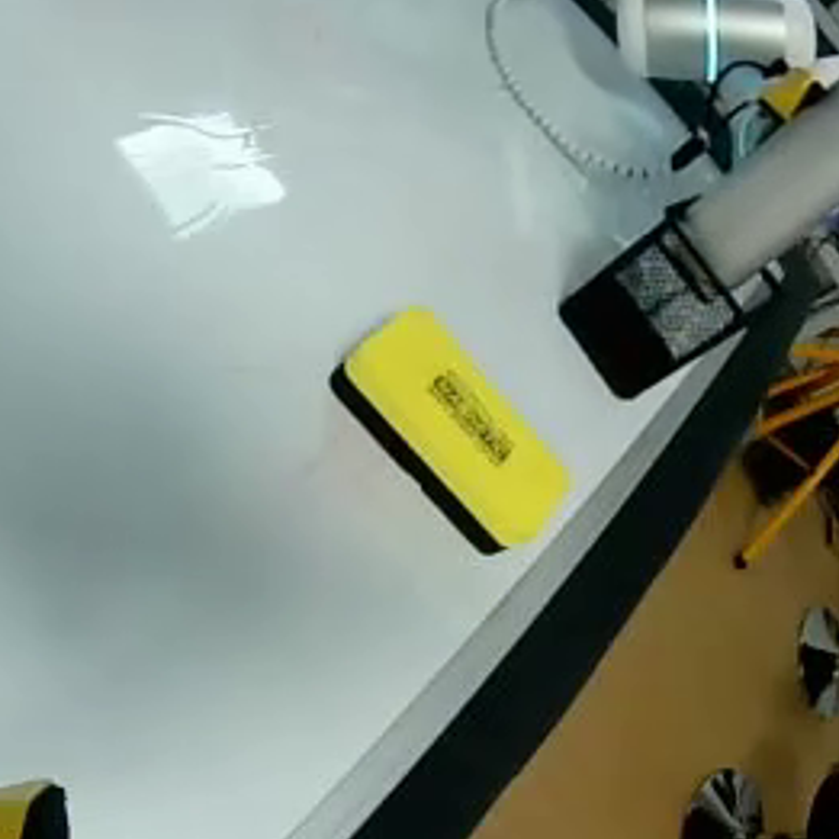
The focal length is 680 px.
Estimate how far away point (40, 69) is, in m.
0.240
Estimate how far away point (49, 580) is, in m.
0.199
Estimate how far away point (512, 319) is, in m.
0.363
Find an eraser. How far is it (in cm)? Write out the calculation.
Position in the image: (451, 429)
Edges: (367, 332), (541, 534)
Span in the image = √((541 − 367)² + (534 − 332)²) = 267 px
True span ≈ 11.3 cm
Distance from the camera = focal length × true span ÷ span in the image = 680 × 11.3 ÷ 267 = 28.8 cm
